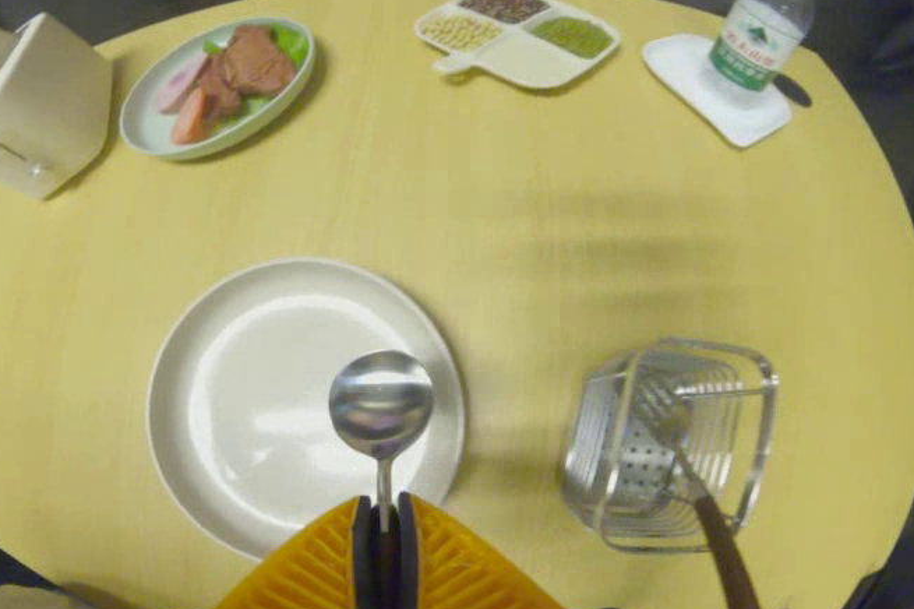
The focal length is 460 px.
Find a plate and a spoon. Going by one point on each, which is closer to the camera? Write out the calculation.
Plate: at (260, 467), depth ≈ 27.9 cm
Spoon: at (384, 390), depth ≈ 15.1 cm
Comparison: 15.1 < 27.9
Answer: spoon
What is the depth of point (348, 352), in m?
0.284
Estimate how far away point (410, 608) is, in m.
0.080
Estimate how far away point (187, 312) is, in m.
0.279
